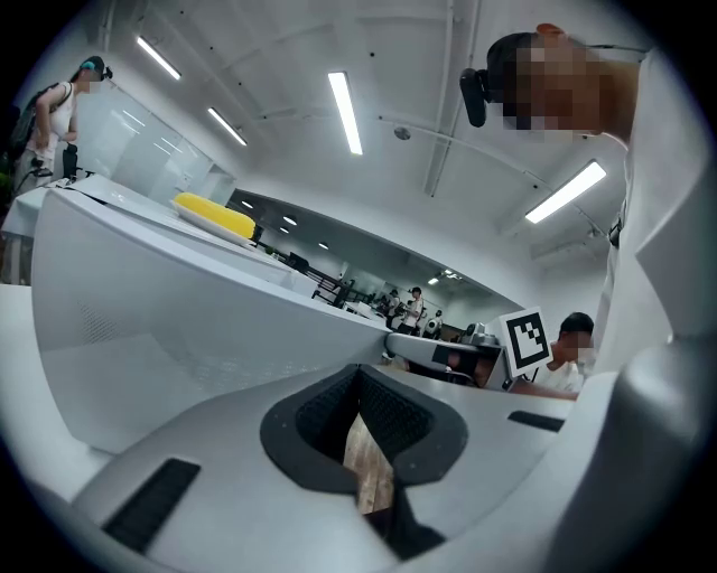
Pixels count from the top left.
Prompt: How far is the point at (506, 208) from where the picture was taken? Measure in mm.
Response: Around 2391mm.

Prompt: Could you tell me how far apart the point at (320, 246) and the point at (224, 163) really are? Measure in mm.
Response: I get 3800mm.

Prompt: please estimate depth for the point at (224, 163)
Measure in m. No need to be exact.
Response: Roughly 3.43m from the viewpoint.

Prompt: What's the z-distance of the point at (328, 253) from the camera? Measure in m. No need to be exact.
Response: It's 4.86m away.

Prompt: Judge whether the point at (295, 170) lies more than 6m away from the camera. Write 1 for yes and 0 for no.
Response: 0

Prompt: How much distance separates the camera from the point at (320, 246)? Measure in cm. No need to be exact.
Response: Roughly 492cm from the viewpoint.

